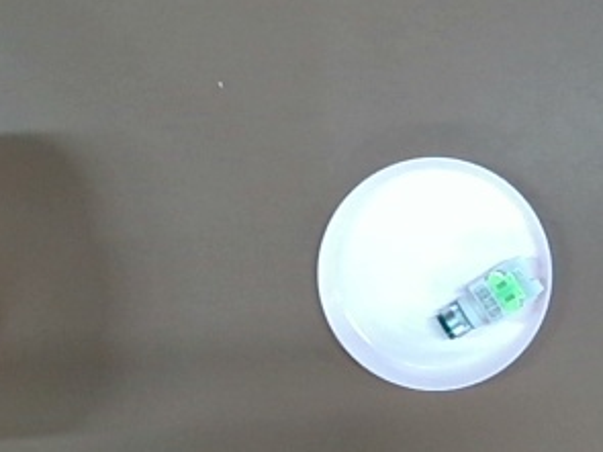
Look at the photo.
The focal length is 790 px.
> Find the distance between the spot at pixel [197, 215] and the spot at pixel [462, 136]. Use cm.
~22.6 centimeters
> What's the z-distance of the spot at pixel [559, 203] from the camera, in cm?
~60.8 centimeters
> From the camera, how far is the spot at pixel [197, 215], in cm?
~67.1 centimeters
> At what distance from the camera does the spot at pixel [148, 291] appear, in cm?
~68.1 centimeters
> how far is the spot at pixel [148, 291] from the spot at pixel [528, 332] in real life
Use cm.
~31.5 centimeters
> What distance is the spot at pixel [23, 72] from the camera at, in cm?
~70.0 centimeters
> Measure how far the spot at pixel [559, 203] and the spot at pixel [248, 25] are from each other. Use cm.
~28.7 centimeters
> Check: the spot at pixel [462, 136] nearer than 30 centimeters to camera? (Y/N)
N
